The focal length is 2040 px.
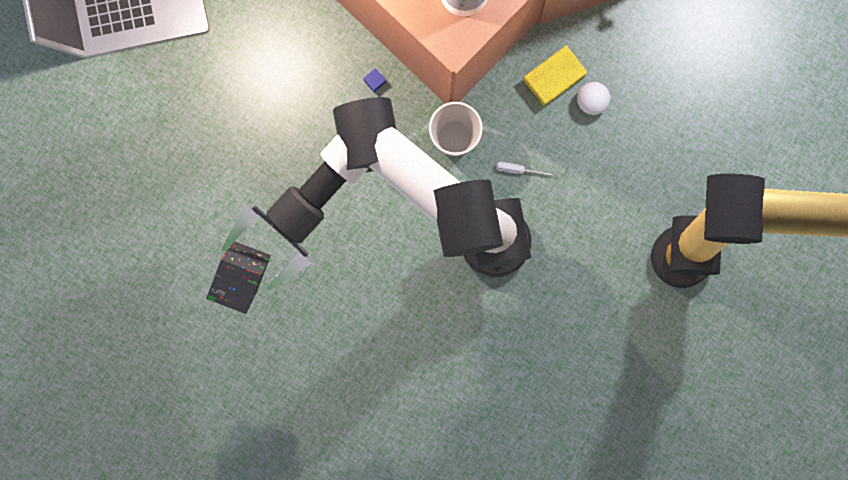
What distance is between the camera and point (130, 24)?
3.544 metres

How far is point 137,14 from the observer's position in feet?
11.633

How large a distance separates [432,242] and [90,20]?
0.709 m

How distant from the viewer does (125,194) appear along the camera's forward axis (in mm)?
3524

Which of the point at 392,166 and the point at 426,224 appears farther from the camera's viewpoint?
the point at 426,224

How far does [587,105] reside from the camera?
3494mm

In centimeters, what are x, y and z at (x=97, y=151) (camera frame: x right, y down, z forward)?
(-56.5, -15.3, 353.2)

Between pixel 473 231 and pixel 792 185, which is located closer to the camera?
pixel 473 231

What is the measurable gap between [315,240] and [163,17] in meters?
0.471

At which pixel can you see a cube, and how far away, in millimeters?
(374,80), 3519 millimeters

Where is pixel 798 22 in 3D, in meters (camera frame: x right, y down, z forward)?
(0.653, -0.379, 3.560)

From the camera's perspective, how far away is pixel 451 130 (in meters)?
3.533

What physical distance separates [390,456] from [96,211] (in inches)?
25.95

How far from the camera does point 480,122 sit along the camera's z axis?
11.259 ft

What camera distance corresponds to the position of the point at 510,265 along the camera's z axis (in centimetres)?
347.6

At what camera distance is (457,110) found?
3.471 meters

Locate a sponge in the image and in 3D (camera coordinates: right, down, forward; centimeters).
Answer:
(555, 76), at (22.6, -28.1, 351.2)

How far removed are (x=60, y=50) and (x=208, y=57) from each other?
26.0 cm
